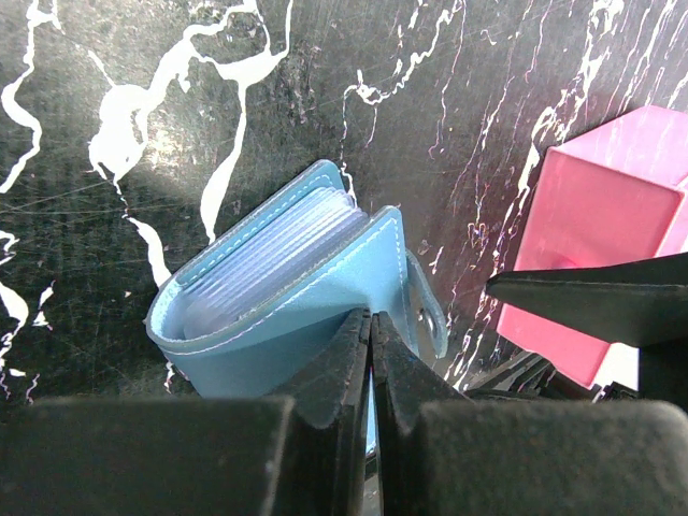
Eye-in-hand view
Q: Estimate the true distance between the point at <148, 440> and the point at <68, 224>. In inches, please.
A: About 3.4 inches, straight-line.
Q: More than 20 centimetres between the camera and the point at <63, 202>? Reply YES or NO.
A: NO
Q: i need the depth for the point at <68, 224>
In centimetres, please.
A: Somewhere near 10.4 centimetres.
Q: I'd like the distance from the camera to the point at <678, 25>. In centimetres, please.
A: Estimated at 33.9 centimetres.
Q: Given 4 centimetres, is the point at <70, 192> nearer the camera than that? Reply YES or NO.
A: NO
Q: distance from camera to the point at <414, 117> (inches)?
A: Close to 6.6 inches.
